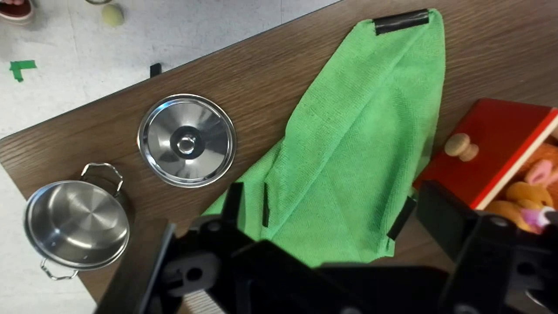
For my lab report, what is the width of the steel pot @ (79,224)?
Somewhere near 0.100 meters.
